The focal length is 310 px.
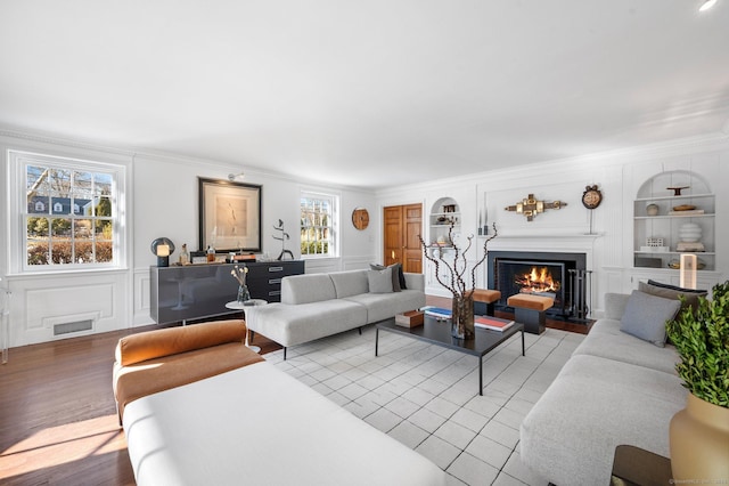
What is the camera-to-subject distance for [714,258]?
381cm

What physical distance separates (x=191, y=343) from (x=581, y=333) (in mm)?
4315

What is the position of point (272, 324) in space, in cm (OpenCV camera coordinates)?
(-94, 83, 317)

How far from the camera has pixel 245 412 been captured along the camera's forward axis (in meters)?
1.38

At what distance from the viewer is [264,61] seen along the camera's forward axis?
2.19 metres

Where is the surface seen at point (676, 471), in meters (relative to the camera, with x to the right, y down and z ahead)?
(0.78, 0.57, 0.78)

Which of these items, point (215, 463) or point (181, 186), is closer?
point (215, 463)

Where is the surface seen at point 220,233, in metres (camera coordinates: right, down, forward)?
(-2.31, -0.16, 4.96)

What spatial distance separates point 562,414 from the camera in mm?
1411

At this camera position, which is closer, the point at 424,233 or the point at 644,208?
the point at 644,208

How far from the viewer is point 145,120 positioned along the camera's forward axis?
10.6 ft

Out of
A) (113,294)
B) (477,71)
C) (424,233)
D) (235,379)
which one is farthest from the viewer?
(424,233)

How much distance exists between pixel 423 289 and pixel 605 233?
9.04 feet

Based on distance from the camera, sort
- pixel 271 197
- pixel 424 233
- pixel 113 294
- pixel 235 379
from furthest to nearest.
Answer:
pixel 424 233 → pixel 271 197 → pixel 113 294 → pixel 235 379

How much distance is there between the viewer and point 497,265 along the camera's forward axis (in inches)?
219

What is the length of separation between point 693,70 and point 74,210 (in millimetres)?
6357

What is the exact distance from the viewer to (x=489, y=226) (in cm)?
566

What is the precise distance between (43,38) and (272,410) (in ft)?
8.62

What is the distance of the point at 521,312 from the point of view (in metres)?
3.97

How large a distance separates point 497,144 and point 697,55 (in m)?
2.01

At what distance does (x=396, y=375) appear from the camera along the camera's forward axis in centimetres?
272

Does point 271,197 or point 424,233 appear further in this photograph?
point 424,233

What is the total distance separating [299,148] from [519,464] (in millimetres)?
3943
